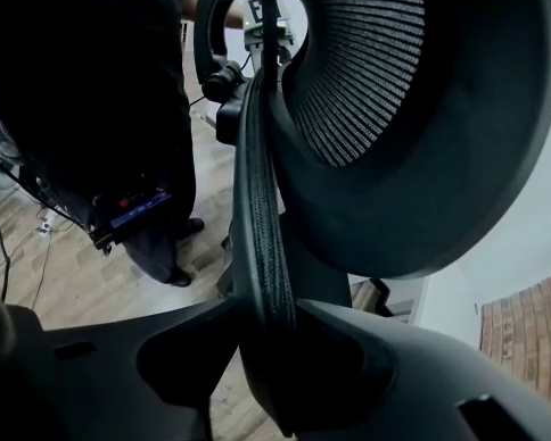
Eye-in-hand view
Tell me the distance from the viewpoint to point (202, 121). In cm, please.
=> About 167 cm from the camera.
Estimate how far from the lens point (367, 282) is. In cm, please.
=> Roughly 132 cm.
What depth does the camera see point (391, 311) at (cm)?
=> I'd say 113 cm.
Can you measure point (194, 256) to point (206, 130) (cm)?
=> Approximately 134 cm.
